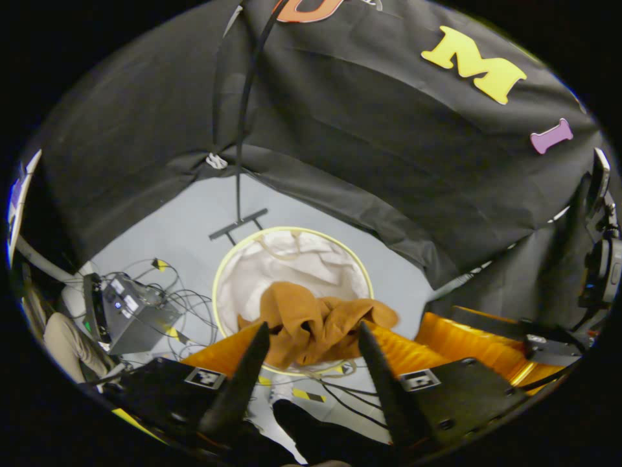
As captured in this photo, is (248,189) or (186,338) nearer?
(186,338)

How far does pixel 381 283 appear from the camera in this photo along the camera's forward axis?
78.6 centimetres

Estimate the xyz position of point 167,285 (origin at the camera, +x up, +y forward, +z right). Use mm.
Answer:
(-218, 620, -541)

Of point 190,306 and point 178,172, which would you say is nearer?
point 190,306

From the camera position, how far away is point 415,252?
0.795m

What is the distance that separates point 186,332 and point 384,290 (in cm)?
77.5

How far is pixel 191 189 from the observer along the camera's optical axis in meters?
0.878

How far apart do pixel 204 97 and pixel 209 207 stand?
553 mm

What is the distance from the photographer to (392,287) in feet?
2.570

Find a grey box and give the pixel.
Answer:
[129,311]

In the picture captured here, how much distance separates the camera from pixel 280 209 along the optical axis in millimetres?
903

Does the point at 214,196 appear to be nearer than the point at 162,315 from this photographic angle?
No

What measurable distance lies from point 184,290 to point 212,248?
218 millimetres

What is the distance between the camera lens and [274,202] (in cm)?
91.7

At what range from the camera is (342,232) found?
35.06 inches

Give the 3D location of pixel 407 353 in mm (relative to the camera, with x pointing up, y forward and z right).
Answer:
(-74, 85, 52)

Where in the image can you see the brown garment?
(311, 324)

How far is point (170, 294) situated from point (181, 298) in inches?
1.97

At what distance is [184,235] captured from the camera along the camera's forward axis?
2.443ft
